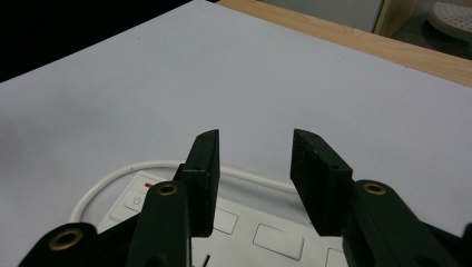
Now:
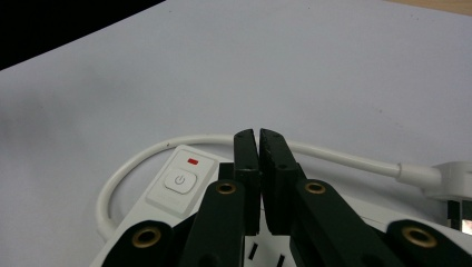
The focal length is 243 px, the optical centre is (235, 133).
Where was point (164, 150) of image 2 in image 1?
[128, 173]
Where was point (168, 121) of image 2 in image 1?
[133, 147]
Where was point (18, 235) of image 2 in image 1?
out of view
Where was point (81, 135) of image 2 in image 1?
[56, 159]
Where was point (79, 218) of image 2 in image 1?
hidden
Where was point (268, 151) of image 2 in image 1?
on the gripper
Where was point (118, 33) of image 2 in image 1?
[90, 59]
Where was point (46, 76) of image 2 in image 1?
[19, 100]
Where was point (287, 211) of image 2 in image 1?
on the gripper
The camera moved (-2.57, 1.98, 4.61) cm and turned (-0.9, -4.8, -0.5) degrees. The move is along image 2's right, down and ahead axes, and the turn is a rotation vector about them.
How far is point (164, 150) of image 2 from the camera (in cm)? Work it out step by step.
Same point in image 1: (128, 173)
Lens distortion: small
With the camera's turn undone = (128, 173) rotated by (0.9, 4.8, 0.5) degrees = (151, 167)
Parallax in y = 167 - 150 = 17 px
Pixels from centre = 167 - 133 = 34 px
Depth = (focal length * move down - pixels from centre * move ahead) / parallax = (243 * 1.98 - 34 * 4.61) / 17 = (481.14 - 156.74) / 17 = 324.4 / 17 = 19.1 cm
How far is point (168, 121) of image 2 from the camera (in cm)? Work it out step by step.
Same point in image 1: (133, 147)
Lens distortion: small
With the camera's turn undone = (133, 147) rotated by (0.9, 4.8, 0.5) degrees = (156, 142)
Parallax in y = 142 - 121 = 21 px
Pixels from centre = 142 - 133 = 9 px
Depth = (focal length * move down - pixels from centre * move ahead) / parallax = (243 * 1.98 - 9 * 4.61) / 21 = (481.14 - 41.49) / 21 = 439.65 / 21 = 20.9 cm
